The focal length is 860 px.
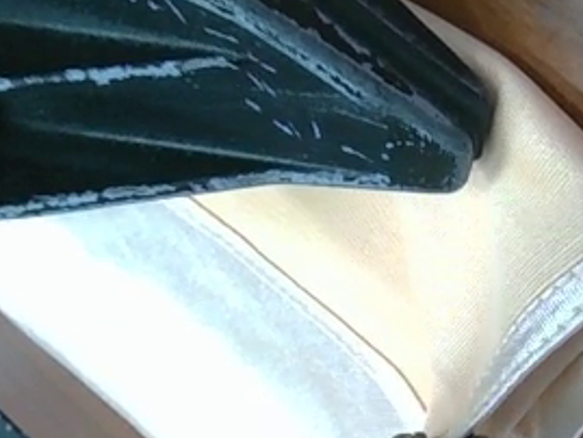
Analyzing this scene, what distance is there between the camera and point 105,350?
0.860 ft

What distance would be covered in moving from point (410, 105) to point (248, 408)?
0.133 meters

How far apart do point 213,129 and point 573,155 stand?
0.169ft

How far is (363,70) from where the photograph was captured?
11.3 cm

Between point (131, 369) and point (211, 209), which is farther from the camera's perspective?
point (131, 369)

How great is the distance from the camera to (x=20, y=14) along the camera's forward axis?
0.390 ft

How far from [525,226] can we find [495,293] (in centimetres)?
1.3

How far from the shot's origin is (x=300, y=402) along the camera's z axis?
212 mm

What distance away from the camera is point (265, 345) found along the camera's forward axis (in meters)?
0.212

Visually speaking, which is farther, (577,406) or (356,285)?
(356,285)

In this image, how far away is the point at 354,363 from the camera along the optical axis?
18.8 cm

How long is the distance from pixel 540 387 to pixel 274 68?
6.3 cm

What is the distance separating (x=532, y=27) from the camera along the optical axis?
0.121m

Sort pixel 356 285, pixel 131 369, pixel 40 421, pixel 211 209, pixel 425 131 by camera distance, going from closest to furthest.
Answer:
1. pixel 425 131
2. pixel 356 285
3. pixel 211 209
4. pixel 131 369
5. pixel 40 421

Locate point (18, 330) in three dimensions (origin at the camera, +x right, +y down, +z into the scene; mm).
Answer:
(-103, 44, 345)

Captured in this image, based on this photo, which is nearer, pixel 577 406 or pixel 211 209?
pixel 577 406

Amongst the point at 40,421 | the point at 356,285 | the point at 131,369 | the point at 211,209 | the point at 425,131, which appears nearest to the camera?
the point at 425,131

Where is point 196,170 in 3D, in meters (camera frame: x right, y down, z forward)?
(-0.014, -0.007, 0.133)

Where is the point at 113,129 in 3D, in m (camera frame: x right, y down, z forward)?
(-0.025, -0.013, 0.135)

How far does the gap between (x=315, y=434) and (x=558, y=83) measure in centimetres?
12.1

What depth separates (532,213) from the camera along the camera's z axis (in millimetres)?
125

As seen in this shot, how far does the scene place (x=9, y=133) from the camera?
13.7 cm

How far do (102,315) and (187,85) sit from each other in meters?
0.149
